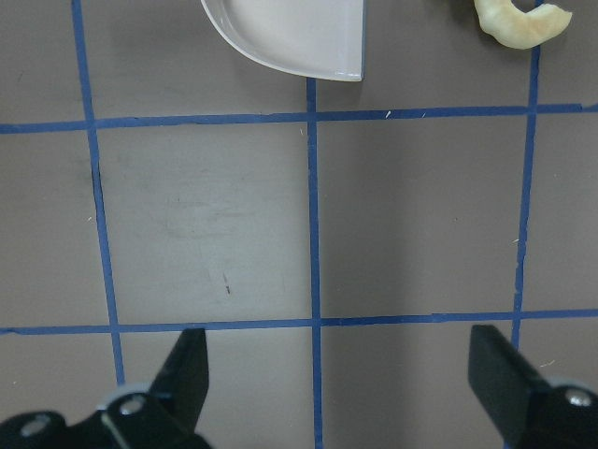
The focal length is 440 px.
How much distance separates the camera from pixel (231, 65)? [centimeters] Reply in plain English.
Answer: Roughly 46.1 cm.
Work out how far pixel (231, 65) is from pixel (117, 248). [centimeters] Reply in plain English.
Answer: Roughly 24.0 cm in a straight line.
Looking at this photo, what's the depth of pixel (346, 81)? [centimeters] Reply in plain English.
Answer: I'd say 46.6 cm.
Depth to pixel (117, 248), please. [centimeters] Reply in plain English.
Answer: It's 49.8 cm away.
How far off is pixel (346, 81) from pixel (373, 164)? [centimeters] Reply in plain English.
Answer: Roughly 9.3 cm.
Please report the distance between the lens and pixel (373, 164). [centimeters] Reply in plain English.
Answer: 48.2 cm, roughly.
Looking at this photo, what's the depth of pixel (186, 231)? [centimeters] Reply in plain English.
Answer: 49.5 cm.
